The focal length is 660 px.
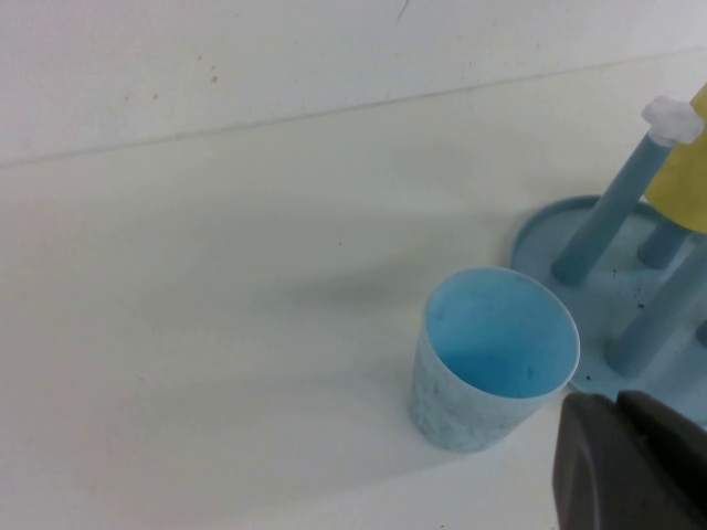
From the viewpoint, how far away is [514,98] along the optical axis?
63.2cm

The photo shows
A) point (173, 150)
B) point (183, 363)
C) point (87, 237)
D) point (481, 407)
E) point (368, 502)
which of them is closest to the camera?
point (481, 407)

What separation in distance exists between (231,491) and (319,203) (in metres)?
0.23

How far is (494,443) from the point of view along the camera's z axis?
0.38 m

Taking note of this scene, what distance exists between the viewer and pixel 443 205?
52.7 cm

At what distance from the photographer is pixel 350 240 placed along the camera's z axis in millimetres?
494

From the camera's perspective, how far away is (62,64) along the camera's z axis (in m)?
0.46

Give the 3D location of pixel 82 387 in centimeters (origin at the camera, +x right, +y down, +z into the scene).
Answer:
(-15.8, 6.7, 39.7)

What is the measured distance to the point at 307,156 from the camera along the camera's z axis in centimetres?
55.1

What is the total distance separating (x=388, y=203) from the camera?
1.718ft

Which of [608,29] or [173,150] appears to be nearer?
[173,150]

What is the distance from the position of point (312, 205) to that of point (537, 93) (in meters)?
0.27

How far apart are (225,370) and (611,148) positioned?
0.40m

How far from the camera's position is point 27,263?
1.488ft

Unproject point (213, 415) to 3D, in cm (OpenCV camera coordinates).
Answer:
(-8.0, 8.3, 39.2)

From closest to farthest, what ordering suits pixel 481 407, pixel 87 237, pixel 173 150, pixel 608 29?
pixel 481 407 → pixel 87 237 → pixel 173 150 → pixel 608 29

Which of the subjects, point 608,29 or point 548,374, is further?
point 608,29

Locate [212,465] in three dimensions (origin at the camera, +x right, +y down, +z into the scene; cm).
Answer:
(-7.6, 10.7, 37.3)

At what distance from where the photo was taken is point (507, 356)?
1.233 feet

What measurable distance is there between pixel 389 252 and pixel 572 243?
127 mm

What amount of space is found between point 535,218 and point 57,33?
14.34 inches

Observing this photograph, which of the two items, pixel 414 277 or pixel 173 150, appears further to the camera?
pixel 173 150

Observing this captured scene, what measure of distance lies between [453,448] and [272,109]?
12.61 inches
